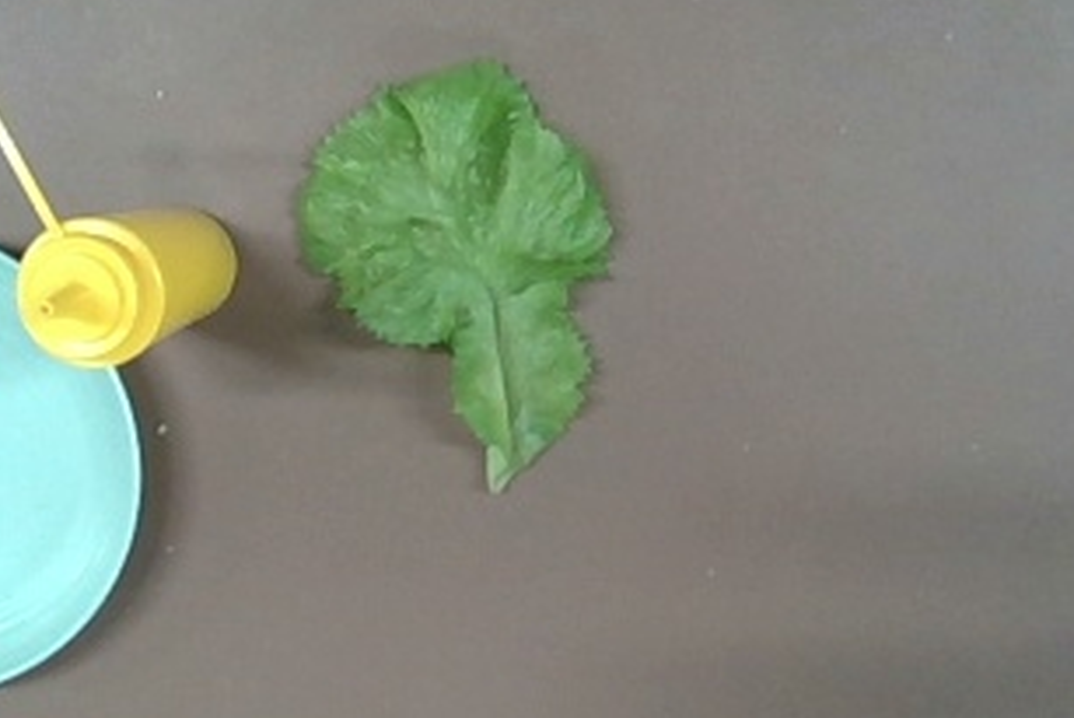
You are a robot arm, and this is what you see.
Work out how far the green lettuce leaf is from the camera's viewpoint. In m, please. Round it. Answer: about 0.55 m
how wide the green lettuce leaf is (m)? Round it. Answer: about 0.14 m
